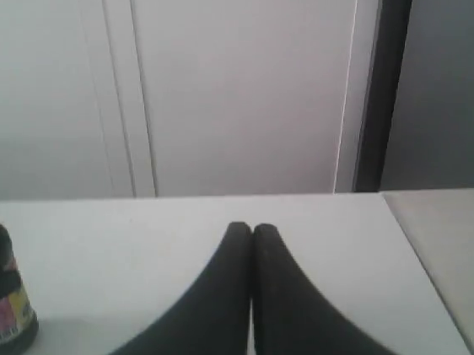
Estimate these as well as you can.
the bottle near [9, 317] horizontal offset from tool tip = left 252 millimetres
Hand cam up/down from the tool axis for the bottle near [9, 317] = down
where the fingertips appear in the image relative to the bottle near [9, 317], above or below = above
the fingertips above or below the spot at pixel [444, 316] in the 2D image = above
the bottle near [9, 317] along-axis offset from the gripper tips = 253 millimetres
